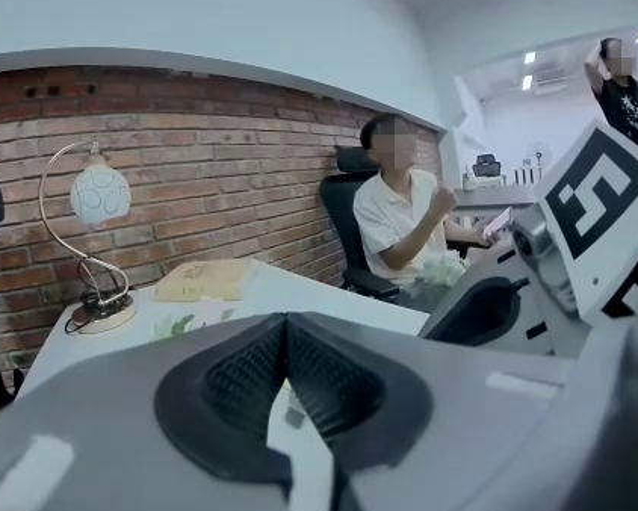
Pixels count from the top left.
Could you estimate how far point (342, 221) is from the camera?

1.009 m

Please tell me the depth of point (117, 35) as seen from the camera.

0.271 m

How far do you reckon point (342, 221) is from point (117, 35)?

1.047 m

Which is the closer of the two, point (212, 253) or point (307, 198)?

Point (212, 253)

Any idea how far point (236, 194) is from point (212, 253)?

0.228 m

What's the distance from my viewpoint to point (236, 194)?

0.761 m

